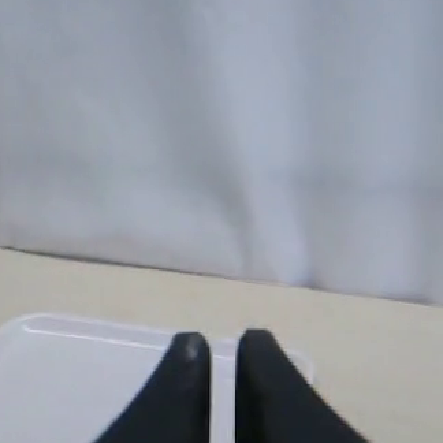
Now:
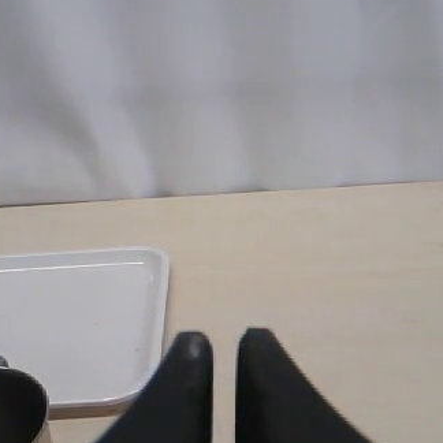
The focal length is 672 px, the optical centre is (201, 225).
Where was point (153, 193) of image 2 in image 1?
[303, 283]
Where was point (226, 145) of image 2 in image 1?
[393, 248]
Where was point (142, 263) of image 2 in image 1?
hidden
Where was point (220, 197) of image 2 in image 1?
[376, 301]
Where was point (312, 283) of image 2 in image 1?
out of view
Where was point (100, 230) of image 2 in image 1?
[241, 315]
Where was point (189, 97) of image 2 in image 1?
[361, 191]
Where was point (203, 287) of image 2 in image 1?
[347, 414]
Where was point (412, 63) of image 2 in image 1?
out of view
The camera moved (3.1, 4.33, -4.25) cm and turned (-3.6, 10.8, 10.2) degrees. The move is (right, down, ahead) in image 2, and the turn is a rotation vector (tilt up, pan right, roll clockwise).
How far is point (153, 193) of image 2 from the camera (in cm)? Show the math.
Same point in image 1: (303, 283)
Lens distortion: small
Without the rotation = (303, 283) rotated by (3.6, -10.8, -10.2) degrees = (181, 233)
Shift in y = 233 - 193 = 40 px
Pixels from centre = 233 - 225 = 8 px
Depth = (focal length * move down - pixels from centre * move ahead) / shift = (672 * 4.33 - 8 * (-4.25)) / 40 = (2909.76 - (-34)) / 40 = 2943.76 / 40 = 73.6 cm
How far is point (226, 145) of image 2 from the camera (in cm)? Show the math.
Same point in image 1: (393, 248)
Lens distortion: small
Without the rotation = (393, 248) rotated by (3.6, -10.8, -10.2) degrees = (260, 184)
Shift in y = 184 - 145 = 39 px
Pixels from centre = 184 - 225 = -41 px
Depth = (focal length * move down - pixels from centre * move ahead) / shift = (672 * 4.33 - (-41) * (-4.25)) / 39 = (2909.76 - 174.25) / 39 = 2735.51 / 39 = 70.1 cm
